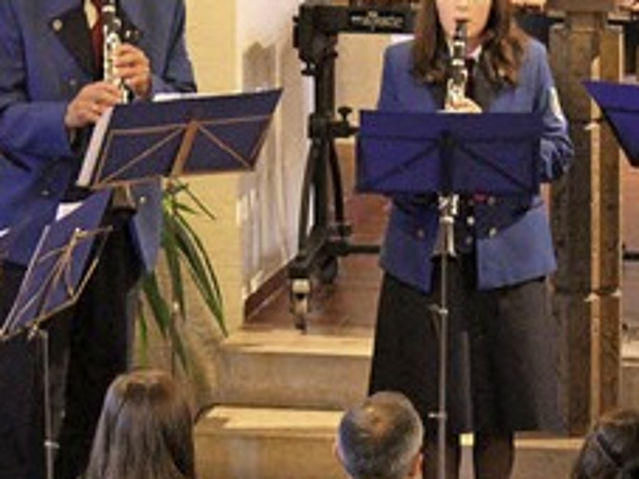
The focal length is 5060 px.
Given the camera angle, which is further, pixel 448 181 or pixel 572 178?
pixel 572 178

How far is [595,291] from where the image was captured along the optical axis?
1418cm

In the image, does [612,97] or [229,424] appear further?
[229,424]

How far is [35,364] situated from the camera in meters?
13.2

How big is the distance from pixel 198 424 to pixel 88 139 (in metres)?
2.07

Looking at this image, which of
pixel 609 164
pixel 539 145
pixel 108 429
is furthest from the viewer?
pixel 609 164

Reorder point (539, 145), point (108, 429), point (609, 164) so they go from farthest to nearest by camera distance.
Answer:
point (609, 164) → point (539, 145) → point (108, 429)

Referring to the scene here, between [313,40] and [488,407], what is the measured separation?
10.5 ft

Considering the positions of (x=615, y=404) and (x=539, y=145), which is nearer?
(x=539, y=145)

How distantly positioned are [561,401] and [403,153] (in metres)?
2.60

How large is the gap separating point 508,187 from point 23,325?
1.17 metres

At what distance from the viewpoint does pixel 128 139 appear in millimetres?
11649

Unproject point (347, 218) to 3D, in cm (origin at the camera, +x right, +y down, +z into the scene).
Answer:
(10, -7, 1768)

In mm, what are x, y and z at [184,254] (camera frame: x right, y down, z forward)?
(-400, 46, 14973)

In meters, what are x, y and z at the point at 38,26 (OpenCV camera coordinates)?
(-0.72, -0.54, 12.99)

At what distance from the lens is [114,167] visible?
1169cm

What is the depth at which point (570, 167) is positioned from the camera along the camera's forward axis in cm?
1382

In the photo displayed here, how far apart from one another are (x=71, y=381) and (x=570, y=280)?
157cm

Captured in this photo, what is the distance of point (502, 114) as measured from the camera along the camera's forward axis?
38.0 feet

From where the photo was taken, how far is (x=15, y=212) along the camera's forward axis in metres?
13.1

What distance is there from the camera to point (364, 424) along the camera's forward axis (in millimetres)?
9665

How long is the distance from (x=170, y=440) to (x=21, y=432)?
3.39 m

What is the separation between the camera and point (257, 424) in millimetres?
14806
